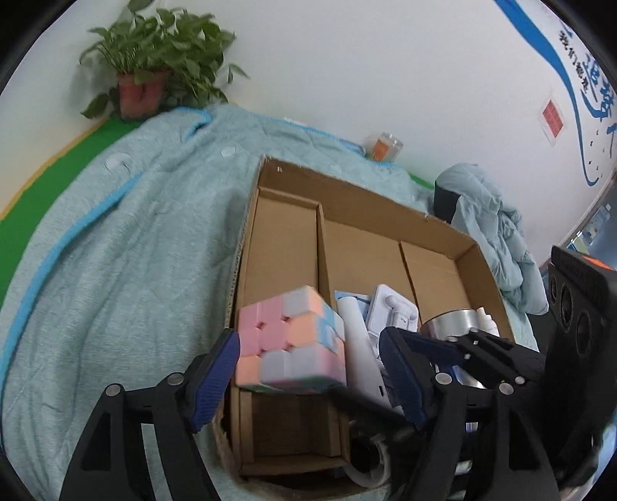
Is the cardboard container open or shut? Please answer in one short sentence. The cardboard container is open.
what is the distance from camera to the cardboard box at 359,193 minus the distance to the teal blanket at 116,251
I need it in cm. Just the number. 16.1
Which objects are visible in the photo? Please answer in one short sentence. A cardboard box, a pastel puzzle cube, white items, a silver tin, a potted plant, a small jar and pale blue-green fabric are visible.
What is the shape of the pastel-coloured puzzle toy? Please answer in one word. Cube
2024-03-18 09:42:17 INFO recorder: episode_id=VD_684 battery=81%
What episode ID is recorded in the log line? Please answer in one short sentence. The recorded episode ID is VD_684.
